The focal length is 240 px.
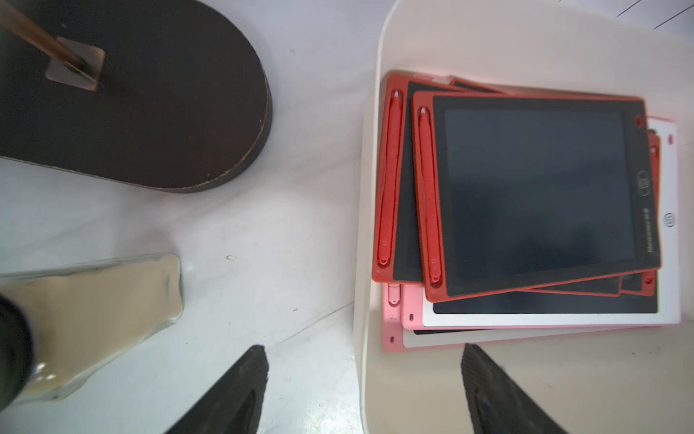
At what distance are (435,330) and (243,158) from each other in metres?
0.182

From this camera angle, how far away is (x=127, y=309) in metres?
0.117

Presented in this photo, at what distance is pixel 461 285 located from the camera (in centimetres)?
17.4

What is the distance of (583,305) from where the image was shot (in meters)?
0.206

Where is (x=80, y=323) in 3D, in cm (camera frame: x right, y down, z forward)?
(-10.6, 3.9, 9.4)

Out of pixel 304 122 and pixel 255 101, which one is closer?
pixel 255 101

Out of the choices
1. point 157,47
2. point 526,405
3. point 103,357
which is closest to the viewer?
point 526,405

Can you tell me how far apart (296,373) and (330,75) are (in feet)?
0.702

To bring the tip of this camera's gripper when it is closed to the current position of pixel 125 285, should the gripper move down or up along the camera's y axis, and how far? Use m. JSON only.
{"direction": "up", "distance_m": 0.019}

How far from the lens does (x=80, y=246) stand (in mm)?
156

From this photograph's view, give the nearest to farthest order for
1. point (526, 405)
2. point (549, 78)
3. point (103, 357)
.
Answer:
point (526, 405) < point (103, 357) < point (549, 78)

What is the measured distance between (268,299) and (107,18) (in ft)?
0.632

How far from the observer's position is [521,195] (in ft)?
0.598

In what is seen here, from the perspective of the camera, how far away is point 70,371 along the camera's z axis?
8.8 cm

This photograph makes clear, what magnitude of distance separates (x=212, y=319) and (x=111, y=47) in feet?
0.562

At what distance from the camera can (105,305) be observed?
10.5 centimetres

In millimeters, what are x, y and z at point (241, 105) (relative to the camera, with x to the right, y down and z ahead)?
(-75, -69, 159)

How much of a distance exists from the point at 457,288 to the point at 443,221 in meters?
0.046

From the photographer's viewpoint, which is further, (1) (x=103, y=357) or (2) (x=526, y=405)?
(1) (x=103, y=357)

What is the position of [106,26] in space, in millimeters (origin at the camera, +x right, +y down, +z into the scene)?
(-151, -108, 147)

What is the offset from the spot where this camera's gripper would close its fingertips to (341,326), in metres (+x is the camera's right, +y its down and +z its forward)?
(-0.011, 0.028, 0.091)

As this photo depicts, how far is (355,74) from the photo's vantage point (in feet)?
0.640

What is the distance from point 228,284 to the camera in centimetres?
17.2

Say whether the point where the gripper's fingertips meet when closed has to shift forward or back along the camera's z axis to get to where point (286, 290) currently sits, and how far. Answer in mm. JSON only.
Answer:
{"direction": "forward", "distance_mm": 84}

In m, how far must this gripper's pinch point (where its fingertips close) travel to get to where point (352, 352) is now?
0.103

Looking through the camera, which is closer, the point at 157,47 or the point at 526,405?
the point at 526,405

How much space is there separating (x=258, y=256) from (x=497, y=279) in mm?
175
